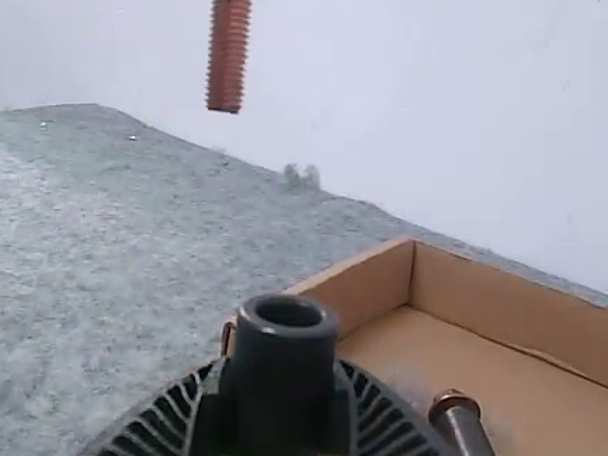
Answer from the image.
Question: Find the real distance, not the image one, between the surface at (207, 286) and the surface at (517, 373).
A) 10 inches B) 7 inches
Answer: B)

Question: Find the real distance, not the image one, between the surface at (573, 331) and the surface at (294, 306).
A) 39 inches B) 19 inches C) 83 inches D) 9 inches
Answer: D)

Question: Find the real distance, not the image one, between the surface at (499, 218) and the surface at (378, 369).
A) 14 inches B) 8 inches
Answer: B)

